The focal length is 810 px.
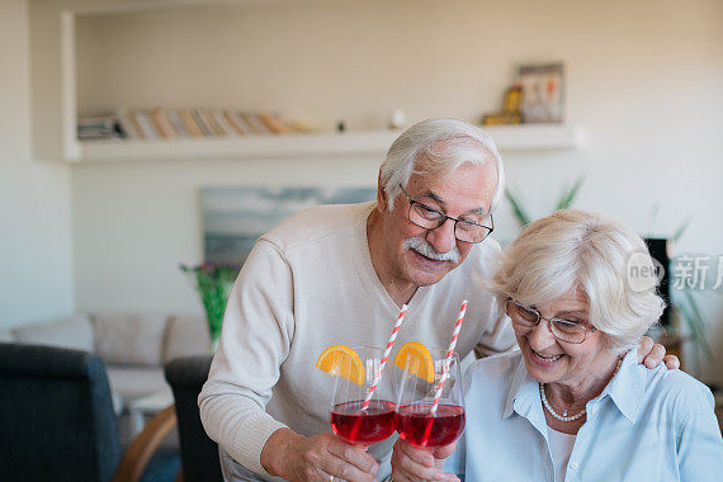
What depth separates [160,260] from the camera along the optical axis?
619cm

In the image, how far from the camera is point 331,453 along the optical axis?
4.11 feet

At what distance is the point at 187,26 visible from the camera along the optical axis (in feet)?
20.1

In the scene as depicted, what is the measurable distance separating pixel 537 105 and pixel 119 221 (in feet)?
10.7

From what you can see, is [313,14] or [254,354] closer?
[254,354]

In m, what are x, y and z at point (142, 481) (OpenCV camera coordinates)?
(-0.78, 0.86, 2.88)

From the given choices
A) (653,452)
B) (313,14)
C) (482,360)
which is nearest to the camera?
(653,452)

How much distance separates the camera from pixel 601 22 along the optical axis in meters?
5.10

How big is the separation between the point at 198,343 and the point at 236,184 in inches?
48.2

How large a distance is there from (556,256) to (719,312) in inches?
158

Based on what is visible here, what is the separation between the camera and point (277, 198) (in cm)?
583

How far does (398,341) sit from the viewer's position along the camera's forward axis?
175 centimetres

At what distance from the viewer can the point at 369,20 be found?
18.5ft

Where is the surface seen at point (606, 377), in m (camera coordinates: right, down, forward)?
(0.47, 0.26, 1.52)

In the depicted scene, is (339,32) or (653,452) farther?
(339,32)

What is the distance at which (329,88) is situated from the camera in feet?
18.9

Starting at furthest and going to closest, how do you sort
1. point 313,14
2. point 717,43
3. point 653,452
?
point 313,14
point 717,43
point 653,452

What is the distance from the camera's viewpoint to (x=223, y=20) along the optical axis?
19.7ft

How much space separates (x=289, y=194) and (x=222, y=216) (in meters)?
0.55

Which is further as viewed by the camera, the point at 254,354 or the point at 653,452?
the point at 254,354

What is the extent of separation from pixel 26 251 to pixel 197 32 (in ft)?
6.66

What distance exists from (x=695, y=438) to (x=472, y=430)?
404mm

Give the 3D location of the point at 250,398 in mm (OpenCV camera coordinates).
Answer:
(-227, 324, 1658)
